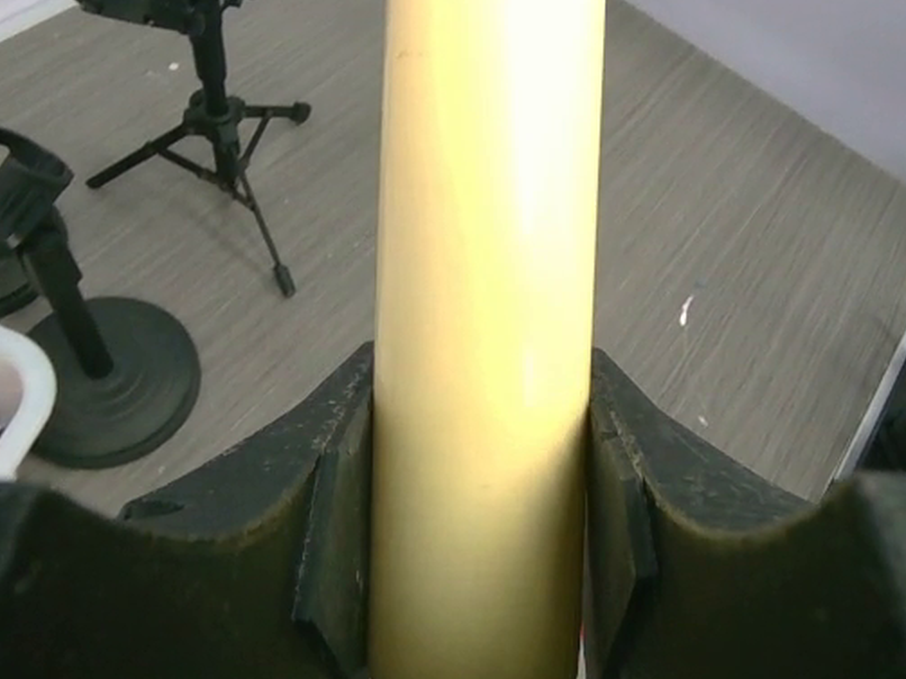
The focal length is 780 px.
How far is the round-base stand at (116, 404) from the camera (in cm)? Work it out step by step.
Real size ≈ 10.8 cm
Endpoints: (113, 297), (118, 464)
Size in the image = √((118 − 113)² + (464 − 297)²) = 167 px
Distance from the camera = focal length × real size ÷ size in the image = 780 × 10.8 ÷ 167 = 50.4 cm
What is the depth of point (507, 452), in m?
0.103
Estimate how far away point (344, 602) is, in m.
0.104
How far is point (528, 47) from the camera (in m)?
0.106
